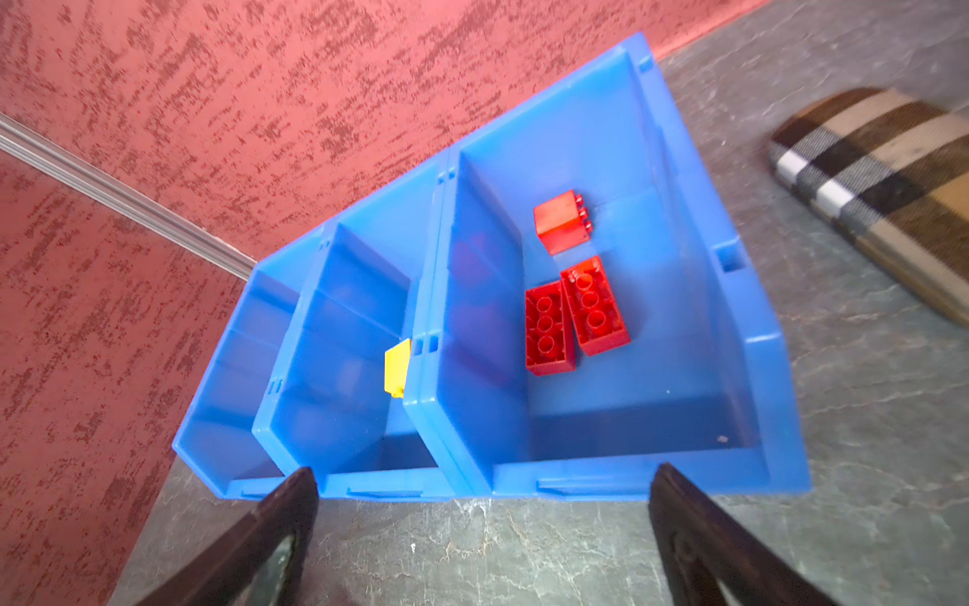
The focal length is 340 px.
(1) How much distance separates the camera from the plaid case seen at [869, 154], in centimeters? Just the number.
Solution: 18
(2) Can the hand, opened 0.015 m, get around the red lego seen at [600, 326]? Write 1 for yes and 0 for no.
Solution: 0
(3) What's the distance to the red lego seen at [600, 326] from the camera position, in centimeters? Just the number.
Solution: 23
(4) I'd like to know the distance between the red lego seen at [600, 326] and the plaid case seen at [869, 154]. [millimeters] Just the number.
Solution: 165
